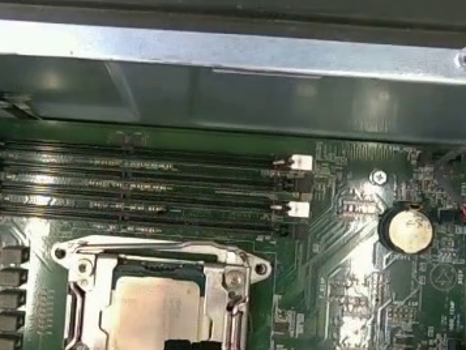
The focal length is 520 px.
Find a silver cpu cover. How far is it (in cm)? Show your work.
Position in the image: (140, 293)
Edges: (66, 315), (246, 327)
Span in pixels = √((246 − 66)² + (327 − 315)²) = 180 px
Real span ≈ 8.2 cm
Depth = focal length × real span / span in pixels = 520 × 8.2 / 180 = 23.7 cm
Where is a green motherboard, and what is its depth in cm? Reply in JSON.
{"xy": [354, 315], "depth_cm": 23.9}
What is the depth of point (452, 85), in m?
0.099
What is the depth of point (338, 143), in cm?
24.3
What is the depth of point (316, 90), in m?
0.163
